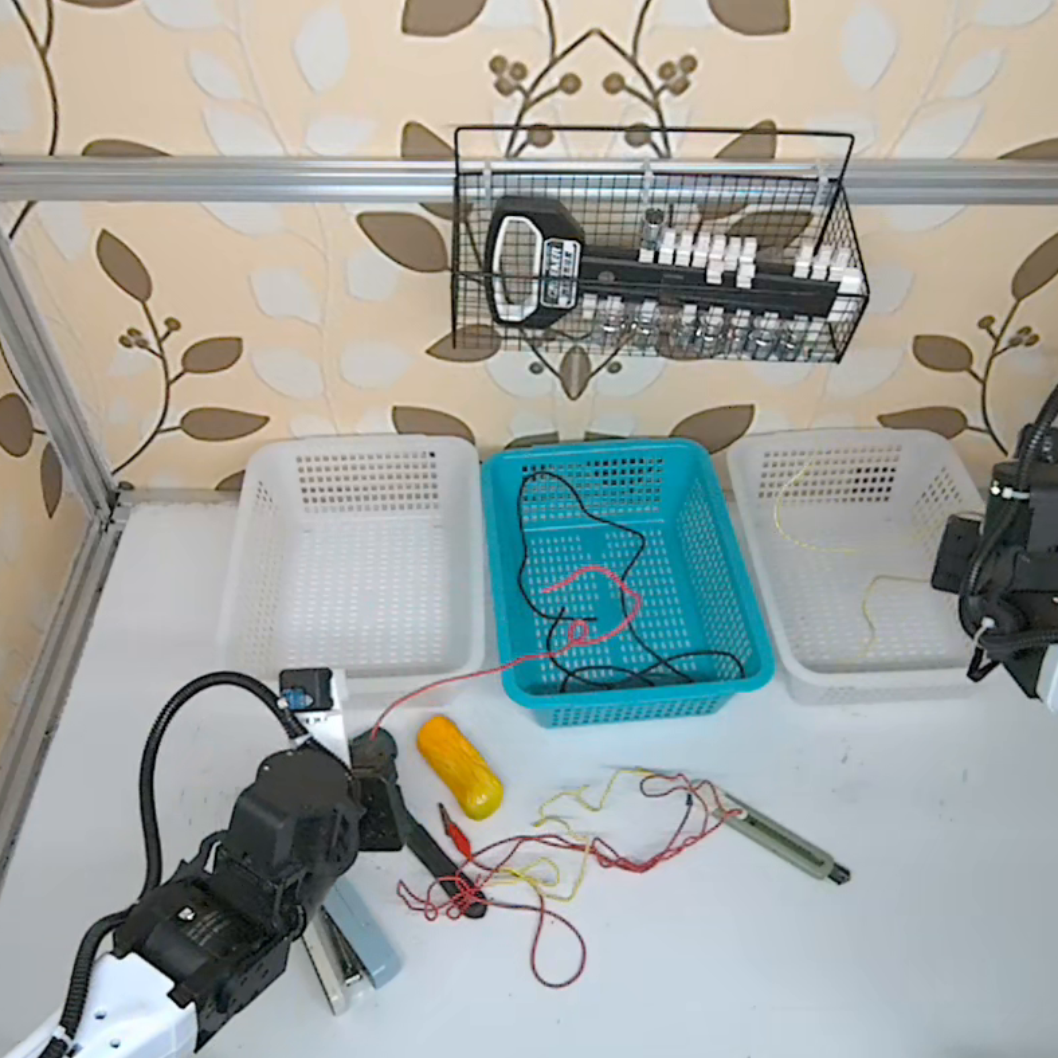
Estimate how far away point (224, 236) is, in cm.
99.7
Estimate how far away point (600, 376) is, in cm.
112.4
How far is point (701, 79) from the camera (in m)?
0.88
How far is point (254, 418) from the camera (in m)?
1.18
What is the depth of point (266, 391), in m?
1.14
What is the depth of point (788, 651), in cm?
95.1
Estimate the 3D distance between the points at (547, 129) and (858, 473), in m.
0.54
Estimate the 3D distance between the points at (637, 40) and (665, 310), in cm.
22.7
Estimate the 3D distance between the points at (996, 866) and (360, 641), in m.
0.68
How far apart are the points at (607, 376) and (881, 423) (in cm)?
34.0
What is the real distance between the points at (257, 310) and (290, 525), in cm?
25.4
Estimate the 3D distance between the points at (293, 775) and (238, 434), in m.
0.68
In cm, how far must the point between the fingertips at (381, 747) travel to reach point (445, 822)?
16.9
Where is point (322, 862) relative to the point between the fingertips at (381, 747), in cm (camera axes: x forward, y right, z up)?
-18.9, -1.3, -4.4
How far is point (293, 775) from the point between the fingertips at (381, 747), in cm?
20.7
